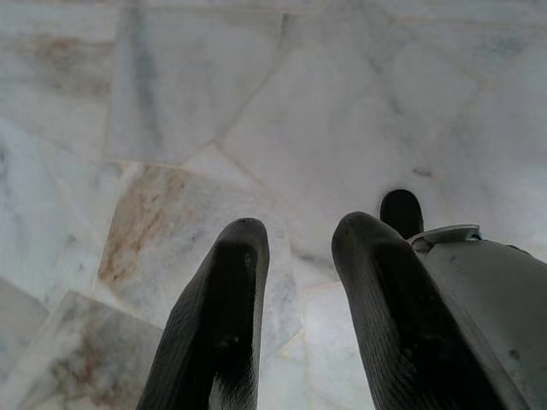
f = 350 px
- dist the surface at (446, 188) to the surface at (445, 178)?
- 2 cm.
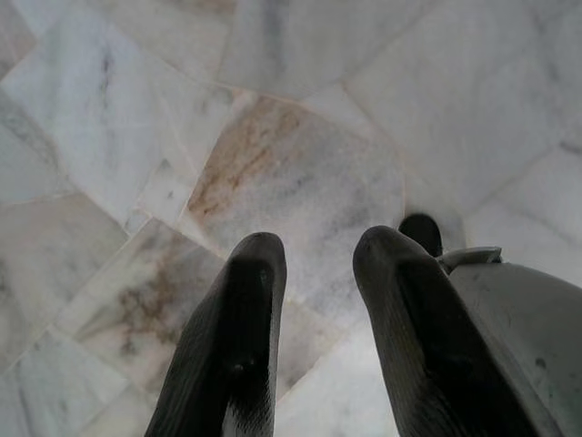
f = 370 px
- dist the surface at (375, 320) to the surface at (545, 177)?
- 66 cm.
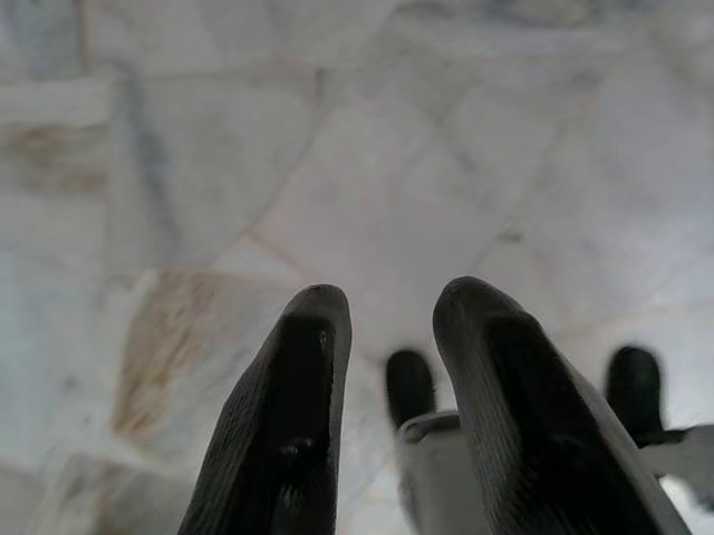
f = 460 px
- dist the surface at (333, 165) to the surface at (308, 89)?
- 15 cm.
